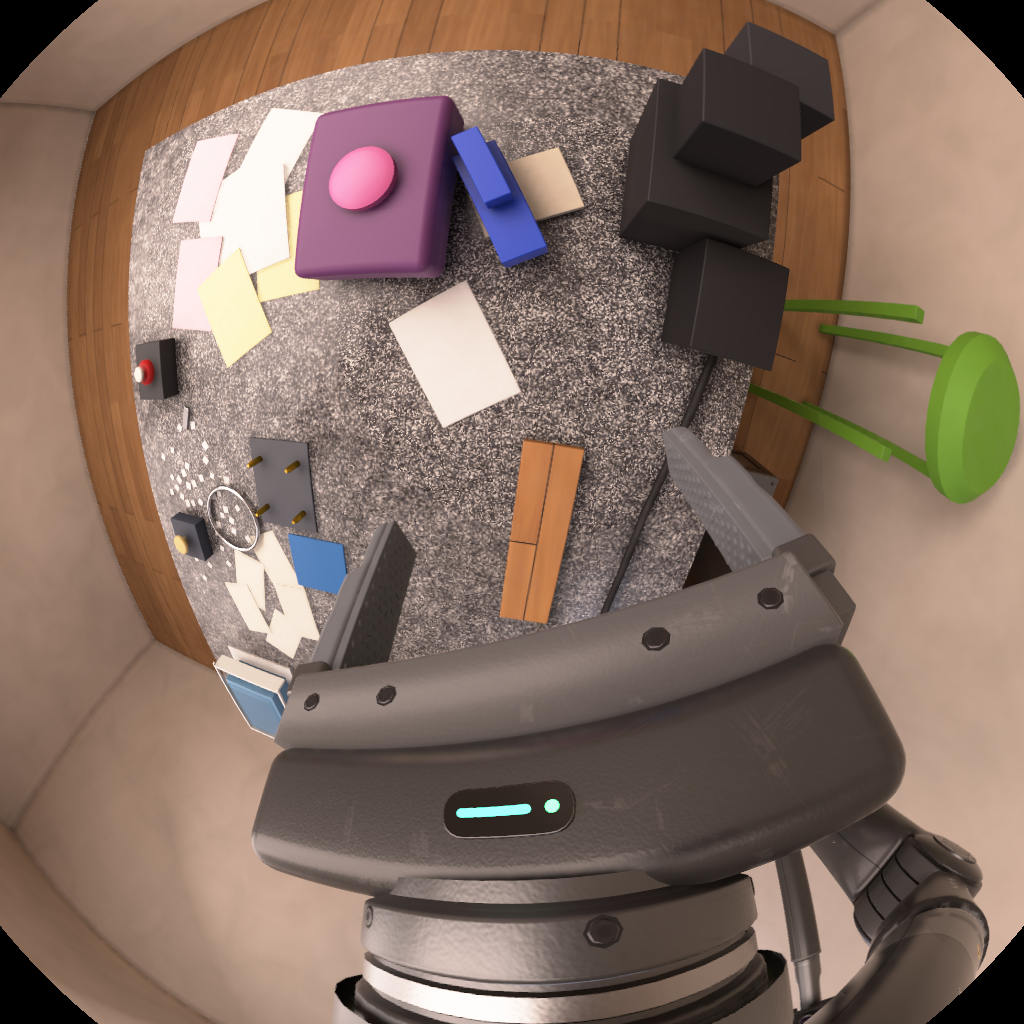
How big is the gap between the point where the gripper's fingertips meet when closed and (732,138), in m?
0.33

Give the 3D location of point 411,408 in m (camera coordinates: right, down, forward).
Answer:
(-0.152, -0.157, 0.574)

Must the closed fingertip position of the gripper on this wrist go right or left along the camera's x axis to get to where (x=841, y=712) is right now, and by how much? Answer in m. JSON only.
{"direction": "right", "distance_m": 0.036}

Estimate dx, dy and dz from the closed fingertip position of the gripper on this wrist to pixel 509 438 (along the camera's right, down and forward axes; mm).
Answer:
(-11, -103, 427)

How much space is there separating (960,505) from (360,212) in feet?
4.30

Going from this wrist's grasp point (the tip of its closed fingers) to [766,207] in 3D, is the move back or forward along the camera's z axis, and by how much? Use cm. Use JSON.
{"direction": "forward", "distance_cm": 9.7}

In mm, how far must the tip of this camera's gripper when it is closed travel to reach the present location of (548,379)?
424

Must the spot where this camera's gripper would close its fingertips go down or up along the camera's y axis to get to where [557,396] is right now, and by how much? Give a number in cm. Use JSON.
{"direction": "up", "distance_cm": 15.8}

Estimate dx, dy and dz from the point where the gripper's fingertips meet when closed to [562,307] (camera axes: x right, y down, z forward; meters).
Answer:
(0.061, -0.272, 0.333)

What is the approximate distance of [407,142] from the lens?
0.32 meters

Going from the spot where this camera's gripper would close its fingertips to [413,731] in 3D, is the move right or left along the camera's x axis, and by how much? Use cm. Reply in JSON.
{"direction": "left", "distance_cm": 2.4}

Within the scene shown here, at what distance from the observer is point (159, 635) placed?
2.37 m

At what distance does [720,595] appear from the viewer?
0.06 meters

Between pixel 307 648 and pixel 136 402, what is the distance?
0.75 m

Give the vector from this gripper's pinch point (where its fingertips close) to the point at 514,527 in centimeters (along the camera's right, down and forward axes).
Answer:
(-0.3, 3.1, 47.8)

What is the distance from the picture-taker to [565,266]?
0.46m

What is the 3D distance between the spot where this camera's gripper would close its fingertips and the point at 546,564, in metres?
0.52

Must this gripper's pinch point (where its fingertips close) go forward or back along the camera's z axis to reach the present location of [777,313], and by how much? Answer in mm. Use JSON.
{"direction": "forward", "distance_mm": 186}

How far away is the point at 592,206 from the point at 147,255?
88.2 centimetres

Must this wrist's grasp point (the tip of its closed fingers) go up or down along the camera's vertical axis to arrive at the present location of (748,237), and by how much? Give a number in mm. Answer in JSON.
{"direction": "up", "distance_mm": 271}
